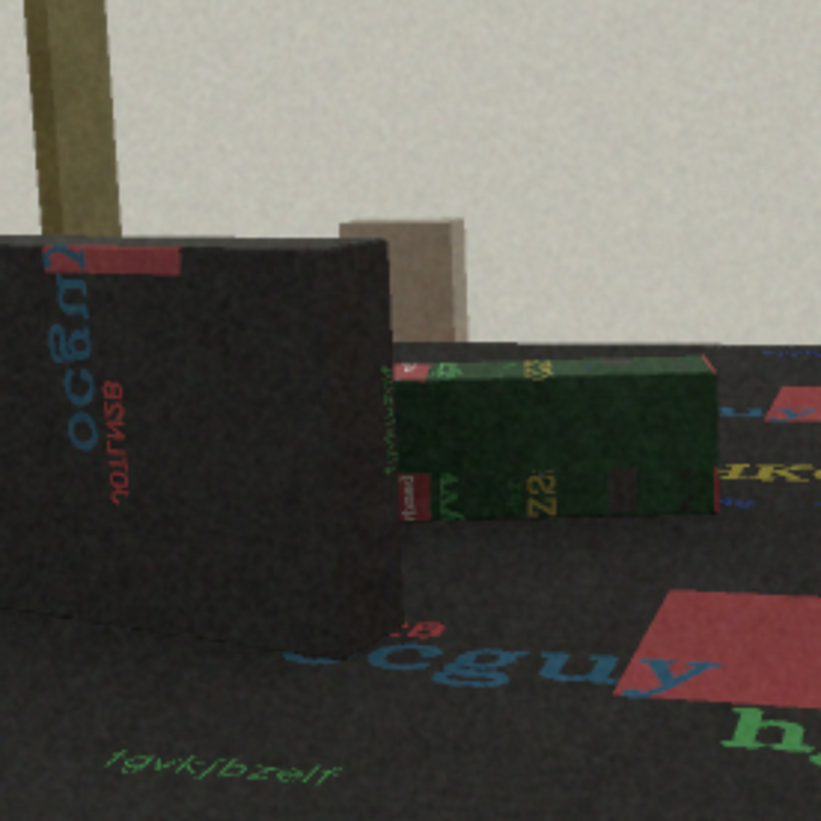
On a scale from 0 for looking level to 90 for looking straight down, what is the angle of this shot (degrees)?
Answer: 10
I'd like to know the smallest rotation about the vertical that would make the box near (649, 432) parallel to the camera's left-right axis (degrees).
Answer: 4
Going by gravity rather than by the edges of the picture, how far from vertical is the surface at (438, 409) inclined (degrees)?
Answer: 0
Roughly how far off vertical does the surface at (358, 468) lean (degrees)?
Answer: 0
